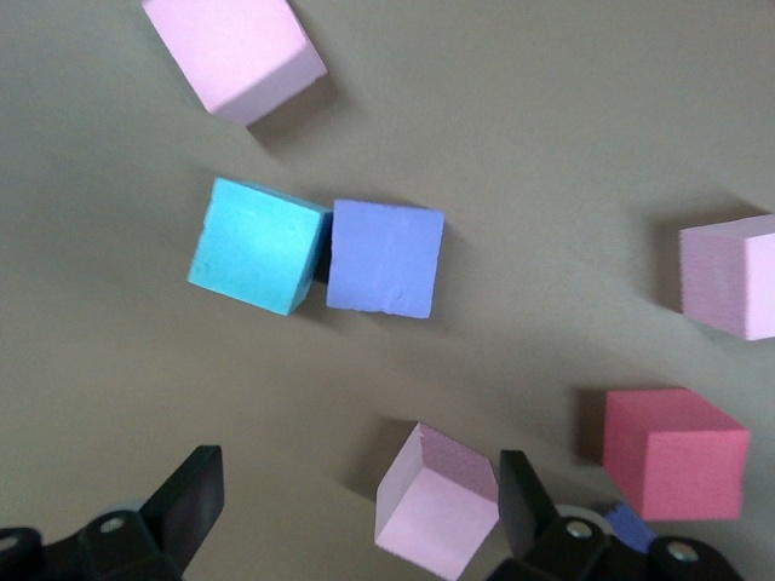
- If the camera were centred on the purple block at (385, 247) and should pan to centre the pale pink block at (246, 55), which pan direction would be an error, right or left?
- right
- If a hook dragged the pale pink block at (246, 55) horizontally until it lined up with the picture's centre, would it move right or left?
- right
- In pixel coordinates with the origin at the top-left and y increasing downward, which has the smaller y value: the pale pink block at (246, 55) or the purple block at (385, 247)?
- the pale pink block
